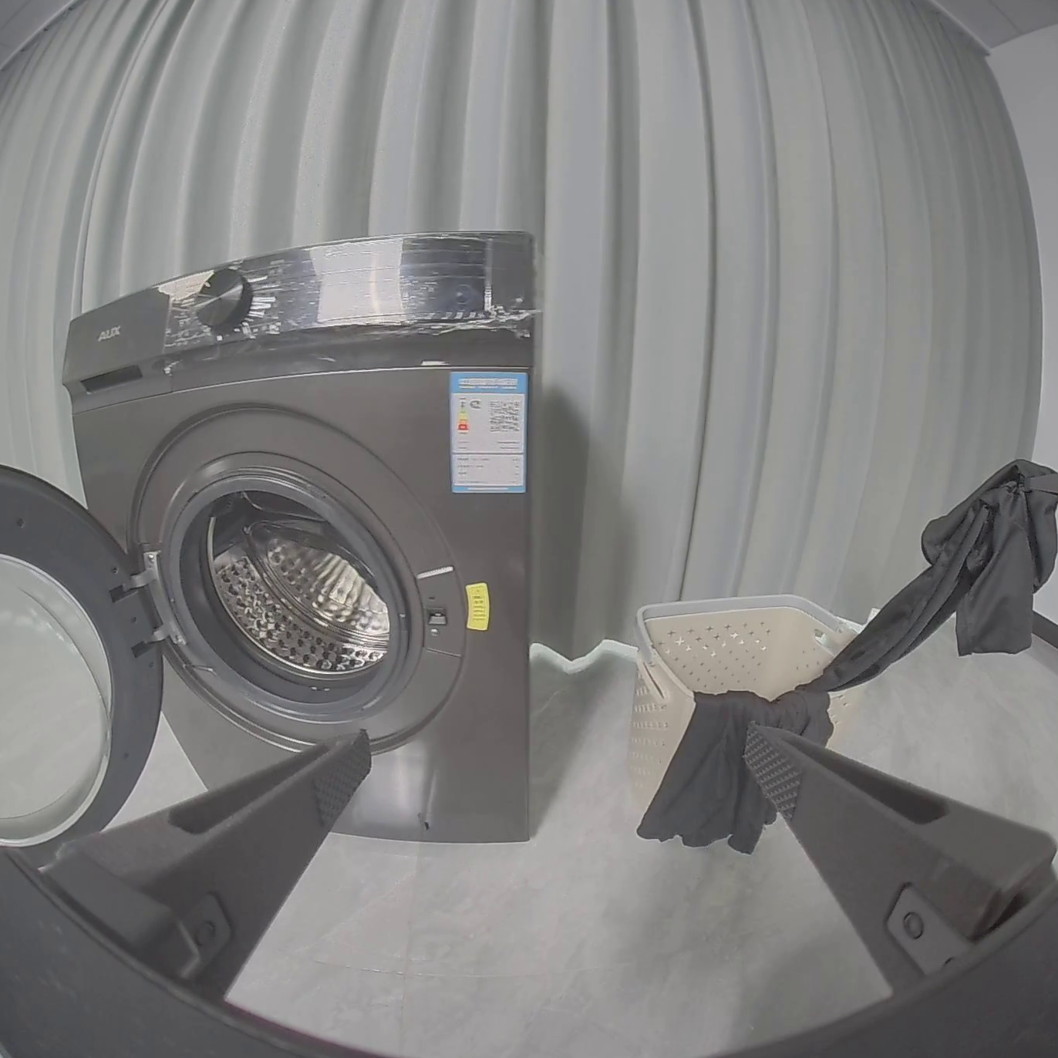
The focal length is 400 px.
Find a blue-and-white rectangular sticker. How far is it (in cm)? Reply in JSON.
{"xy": [490, 401], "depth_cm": 34.5}
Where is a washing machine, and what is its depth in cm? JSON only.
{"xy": [295, 557], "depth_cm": 66.1}
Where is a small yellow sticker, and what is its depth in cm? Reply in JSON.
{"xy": [475, 591], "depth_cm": 40.4}
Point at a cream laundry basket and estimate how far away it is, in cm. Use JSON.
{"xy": [737, 644], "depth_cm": 73.9}
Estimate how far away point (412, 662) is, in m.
0.436
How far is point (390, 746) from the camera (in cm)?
47.2
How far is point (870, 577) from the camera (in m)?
1.142
